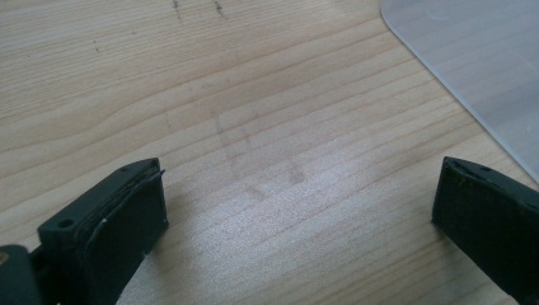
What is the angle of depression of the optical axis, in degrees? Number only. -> 65
